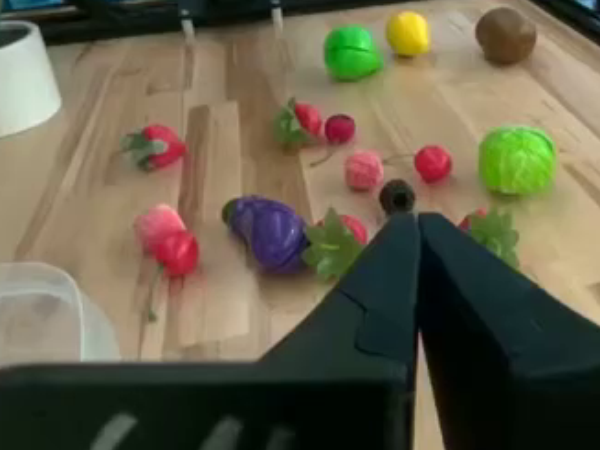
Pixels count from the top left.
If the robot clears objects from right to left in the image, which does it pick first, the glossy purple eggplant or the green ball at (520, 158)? the green ball
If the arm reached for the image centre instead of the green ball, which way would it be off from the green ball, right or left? left
